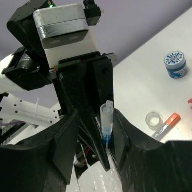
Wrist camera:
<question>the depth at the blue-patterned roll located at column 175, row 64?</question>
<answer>Approx. 51.2 cm</answer>
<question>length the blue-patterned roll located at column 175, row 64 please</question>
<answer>Approx. 9.1 cm</answer>
